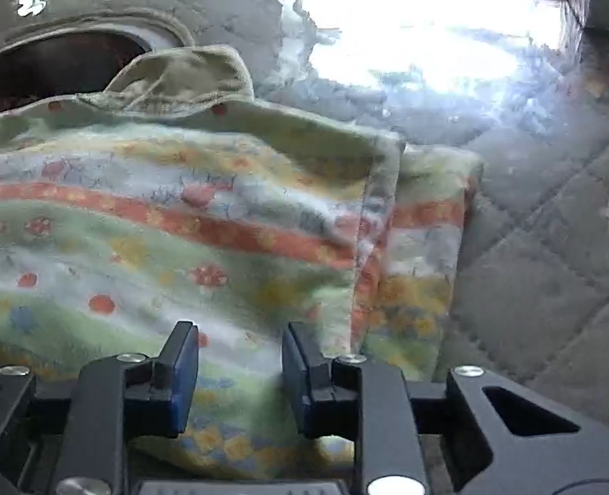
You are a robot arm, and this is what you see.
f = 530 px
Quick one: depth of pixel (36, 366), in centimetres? 16.5
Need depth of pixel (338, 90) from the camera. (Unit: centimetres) 29.4
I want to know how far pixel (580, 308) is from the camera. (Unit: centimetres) 18.6
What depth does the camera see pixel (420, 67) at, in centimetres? 30.7
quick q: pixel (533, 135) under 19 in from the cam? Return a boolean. True
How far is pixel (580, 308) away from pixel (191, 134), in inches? 7.4
